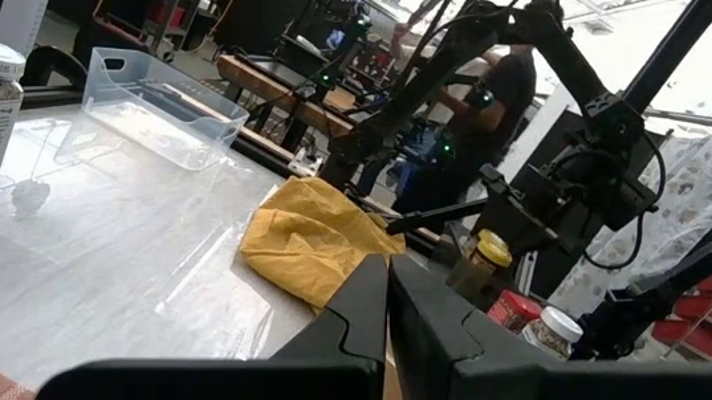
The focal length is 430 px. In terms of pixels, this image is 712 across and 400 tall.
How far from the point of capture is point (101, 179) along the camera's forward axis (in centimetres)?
44.3

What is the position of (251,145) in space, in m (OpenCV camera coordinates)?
(-0.195, -0.102, 0.796)

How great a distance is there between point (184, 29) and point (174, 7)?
425 mm

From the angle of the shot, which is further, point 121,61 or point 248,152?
point 248,152

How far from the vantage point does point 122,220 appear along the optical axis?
1.318 ft

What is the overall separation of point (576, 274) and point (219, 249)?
3.163 m

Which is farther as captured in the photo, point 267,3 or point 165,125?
point 267,3

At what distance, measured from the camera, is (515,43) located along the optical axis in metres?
0.654

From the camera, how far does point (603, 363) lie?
0.036 meters

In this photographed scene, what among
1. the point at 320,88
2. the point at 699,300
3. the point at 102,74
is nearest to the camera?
the point at 102,74

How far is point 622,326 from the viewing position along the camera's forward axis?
83.4 cm

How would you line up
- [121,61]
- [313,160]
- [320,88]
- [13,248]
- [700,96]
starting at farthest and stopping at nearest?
1. [700,96]
2. [320,88]
3. [313,160]
4. [121,61]
5. [13,248]

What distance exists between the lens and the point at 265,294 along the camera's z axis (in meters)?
0.418

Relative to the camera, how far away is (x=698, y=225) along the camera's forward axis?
2352 mm

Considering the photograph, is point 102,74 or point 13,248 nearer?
point 13,248

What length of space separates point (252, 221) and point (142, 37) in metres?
3.578

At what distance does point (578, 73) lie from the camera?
0.613 metres

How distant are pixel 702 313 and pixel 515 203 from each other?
2399mm

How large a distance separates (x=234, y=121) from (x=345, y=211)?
0.676 feet

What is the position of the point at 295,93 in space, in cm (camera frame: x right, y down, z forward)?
(-25.4, -44.1, 177.6)

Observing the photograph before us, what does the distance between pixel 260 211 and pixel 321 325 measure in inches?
19.21

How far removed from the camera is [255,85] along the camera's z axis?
67.47 inches

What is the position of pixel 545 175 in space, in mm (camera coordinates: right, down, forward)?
(258, -33, 587)
